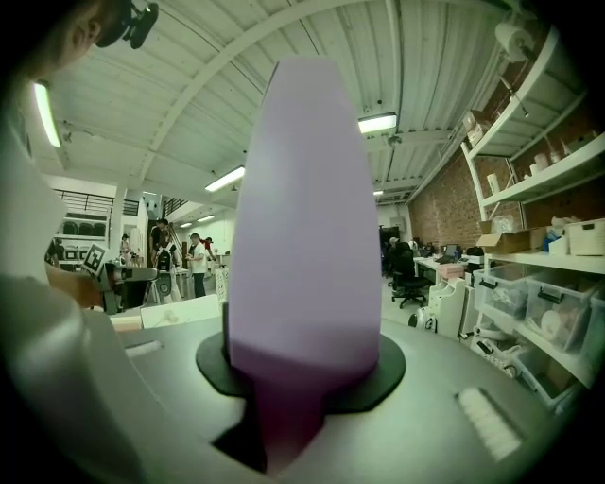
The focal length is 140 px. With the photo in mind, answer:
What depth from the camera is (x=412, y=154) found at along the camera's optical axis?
7.503 ft

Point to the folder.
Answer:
[303, 236]

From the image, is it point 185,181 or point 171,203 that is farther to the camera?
point 171,203

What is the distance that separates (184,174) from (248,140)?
1890 millimetres

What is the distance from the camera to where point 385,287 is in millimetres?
3269

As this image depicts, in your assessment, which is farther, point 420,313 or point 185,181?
point 185,181

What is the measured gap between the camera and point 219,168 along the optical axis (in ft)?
8.615

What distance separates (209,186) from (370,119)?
291.8 centimetres

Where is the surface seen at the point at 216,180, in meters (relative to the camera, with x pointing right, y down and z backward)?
(-1.586, -1.039, -2.317)

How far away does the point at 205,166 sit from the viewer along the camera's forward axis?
8.056 ft

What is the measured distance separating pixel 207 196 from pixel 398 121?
493.2 cm

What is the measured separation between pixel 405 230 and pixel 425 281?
3.217 meters

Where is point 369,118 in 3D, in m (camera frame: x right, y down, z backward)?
(0.734, -1.297, -1.224)

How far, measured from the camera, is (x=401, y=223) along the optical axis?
4628mm

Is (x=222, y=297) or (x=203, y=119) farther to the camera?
(x=203, y=119)

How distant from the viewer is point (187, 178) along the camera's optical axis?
2.715m

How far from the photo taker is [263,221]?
0.168ft

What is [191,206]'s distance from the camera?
4428mm
